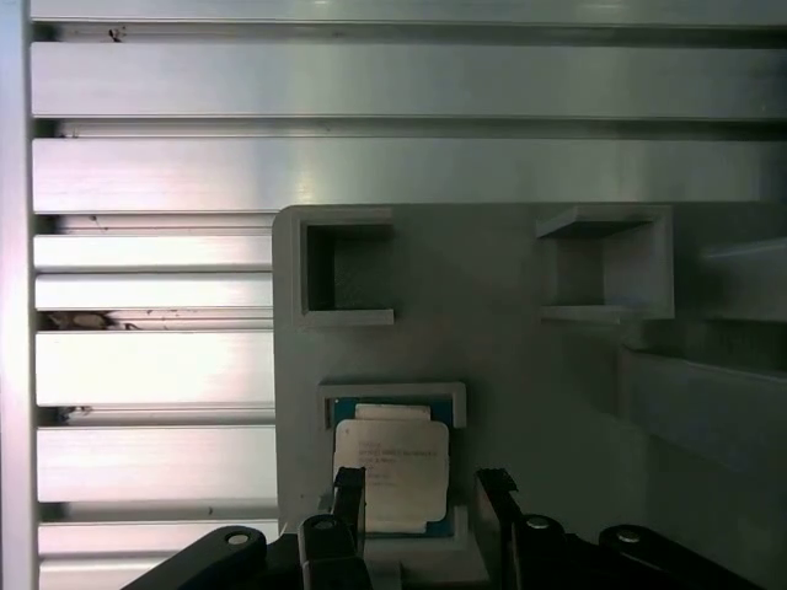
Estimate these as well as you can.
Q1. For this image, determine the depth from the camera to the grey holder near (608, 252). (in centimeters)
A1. Approximately 19cm

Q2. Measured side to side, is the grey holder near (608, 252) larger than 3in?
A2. No

